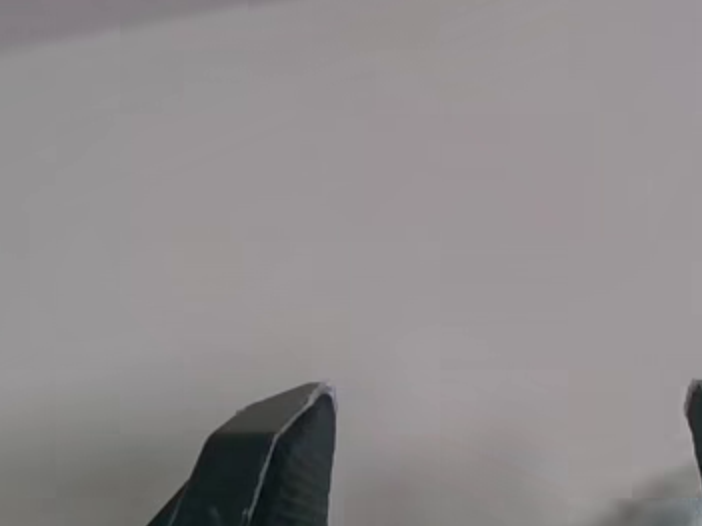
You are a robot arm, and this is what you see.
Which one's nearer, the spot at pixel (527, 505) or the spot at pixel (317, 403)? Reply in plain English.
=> Looking at the spot at pixel (527, 505) and the spot at pixel (317, 403), the camera sits closer to the spot at pixel (317, 403).
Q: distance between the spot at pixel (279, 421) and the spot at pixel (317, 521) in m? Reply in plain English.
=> The distance separating the spot at pixel (279, 421) and the spot at pixel (317, 521) is roughly 0.014m.
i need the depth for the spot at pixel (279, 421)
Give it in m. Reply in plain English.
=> The spot at pixel (279, 421) appears at a camera distance of 0.082m.
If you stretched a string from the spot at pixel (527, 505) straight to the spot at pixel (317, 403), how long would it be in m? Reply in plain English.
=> From the spot at pixel (527, 505) to the spot at pixel (317, 403) it is 0.060m.
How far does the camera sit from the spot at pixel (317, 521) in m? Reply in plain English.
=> The distance between the lens and the spot at pixel (317, 521) is 0.086m.
